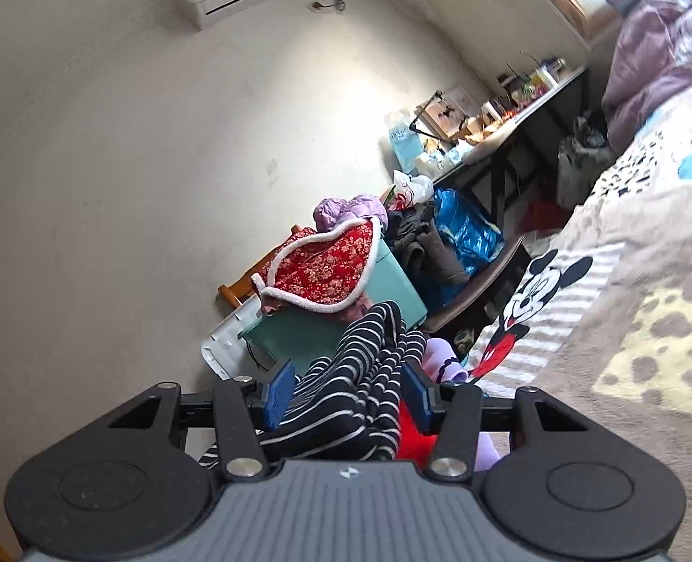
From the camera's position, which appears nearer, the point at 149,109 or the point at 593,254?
the point at 593,254

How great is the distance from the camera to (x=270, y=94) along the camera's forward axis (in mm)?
1466

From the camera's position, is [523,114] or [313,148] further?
[313,148]

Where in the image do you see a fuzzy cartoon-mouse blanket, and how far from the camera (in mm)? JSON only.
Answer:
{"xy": [631, 295], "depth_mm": 301}

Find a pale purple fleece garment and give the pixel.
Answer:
(440,360)

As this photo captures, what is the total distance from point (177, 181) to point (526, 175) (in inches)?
69.45

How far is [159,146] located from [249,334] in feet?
3.413

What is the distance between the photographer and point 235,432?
0.227 feet

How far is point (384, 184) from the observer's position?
1.560m

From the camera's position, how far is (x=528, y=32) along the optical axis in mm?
1229

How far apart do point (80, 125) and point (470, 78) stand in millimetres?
2131

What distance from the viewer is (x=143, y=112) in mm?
1316

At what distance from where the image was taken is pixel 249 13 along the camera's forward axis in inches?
57.21

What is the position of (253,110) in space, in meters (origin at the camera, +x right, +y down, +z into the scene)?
(-0.428, -0.793, 1.445)

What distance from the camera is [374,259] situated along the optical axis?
0.907m

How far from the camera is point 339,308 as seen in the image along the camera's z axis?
34.52 inches

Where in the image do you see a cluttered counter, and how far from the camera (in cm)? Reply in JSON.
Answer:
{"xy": [505, 132], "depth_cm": 89.5}

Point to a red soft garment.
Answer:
[411, 436]

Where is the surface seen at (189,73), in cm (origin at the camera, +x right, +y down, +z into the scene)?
(-77.2, -103.1, 137.6)

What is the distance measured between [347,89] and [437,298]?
1.157 meters

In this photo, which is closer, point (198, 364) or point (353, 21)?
point (198, 364)
